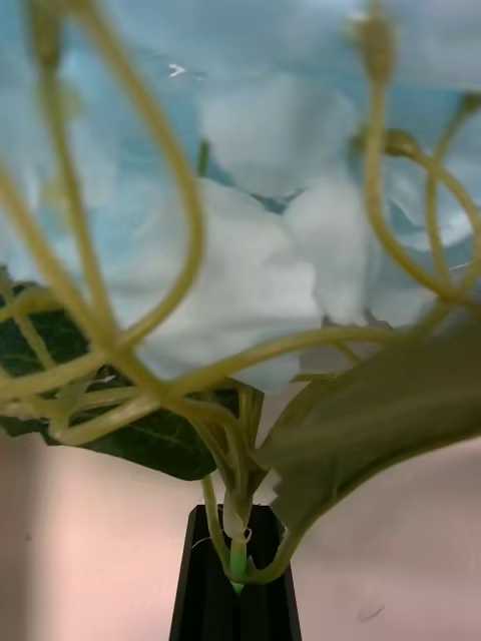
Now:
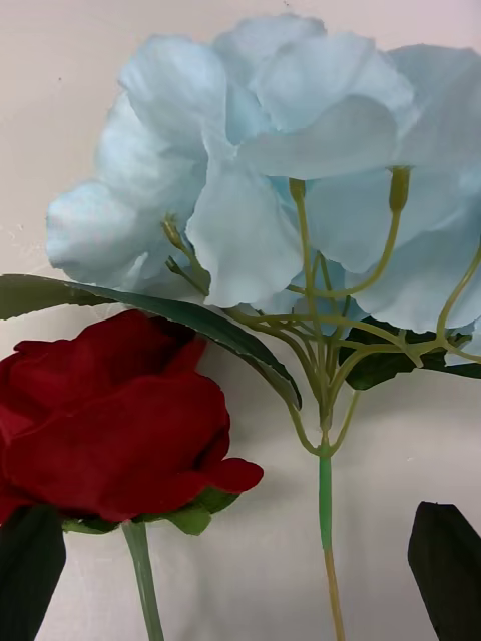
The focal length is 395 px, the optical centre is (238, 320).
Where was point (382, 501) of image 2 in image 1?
out of view
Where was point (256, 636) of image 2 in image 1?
out of view
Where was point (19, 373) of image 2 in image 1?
out of view
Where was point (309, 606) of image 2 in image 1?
out of view
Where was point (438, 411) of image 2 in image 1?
out of view
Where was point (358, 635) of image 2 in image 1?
out of view
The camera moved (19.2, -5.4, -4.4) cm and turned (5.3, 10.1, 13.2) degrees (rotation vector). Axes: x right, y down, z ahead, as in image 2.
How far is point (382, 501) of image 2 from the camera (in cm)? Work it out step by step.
In image 1: out of view, so can't triangulate
Depth ~ 16.6 cm
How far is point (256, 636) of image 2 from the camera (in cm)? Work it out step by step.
In image 1: out of view, so can't triangulate
Depth ~ 16.0 cm
